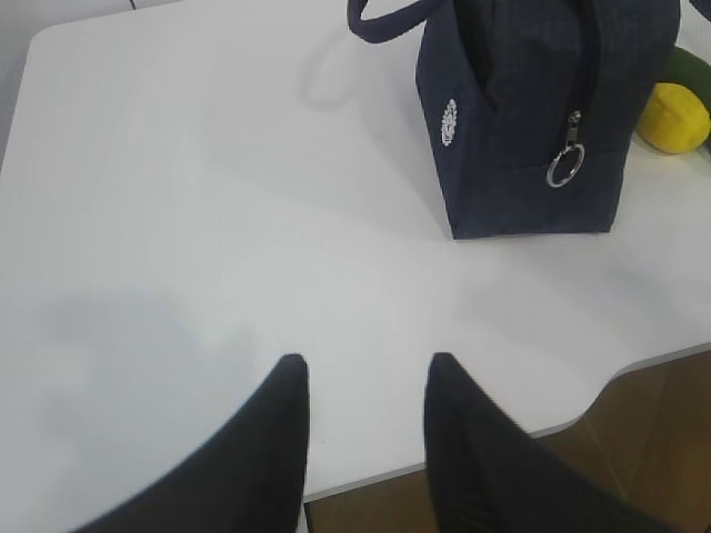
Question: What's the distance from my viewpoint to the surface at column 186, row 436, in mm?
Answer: ~345 mm

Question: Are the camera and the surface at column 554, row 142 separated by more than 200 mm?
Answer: Yes

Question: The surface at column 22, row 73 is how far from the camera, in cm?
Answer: ~61.6 cm

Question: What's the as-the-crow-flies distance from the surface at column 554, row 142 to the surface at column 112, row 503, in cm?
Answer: ~34.1 cm

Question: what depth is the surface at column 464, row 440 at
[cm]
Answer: ~8.6 cm

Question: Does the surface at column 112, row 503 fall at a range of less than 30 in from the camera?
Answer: Yes

